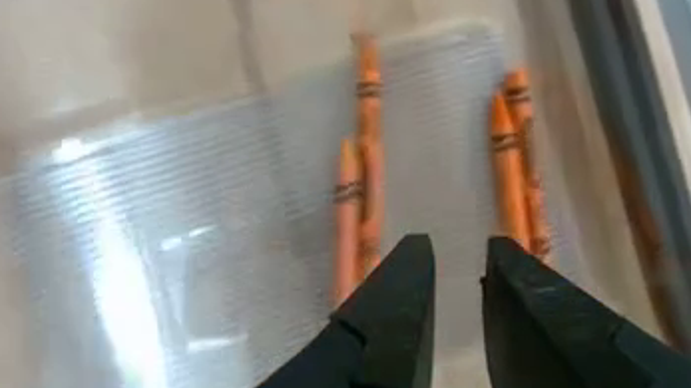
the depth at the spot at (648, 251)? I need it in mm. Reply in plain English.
Seen from the camera, the spot at (648, 251) lies at a depth of 260 millimetres.

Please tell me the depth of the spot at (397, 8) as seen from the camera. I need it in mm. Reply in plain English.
Along the camera's viewing axis, the spot at (397, 8) is 263 millimetres out.

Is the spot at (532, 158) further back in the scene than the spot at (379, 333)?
yep

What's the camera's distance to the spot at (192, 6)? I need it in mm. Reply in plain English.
Looking through the camera, the spot at (192, 6) is about 258 millimetres away.

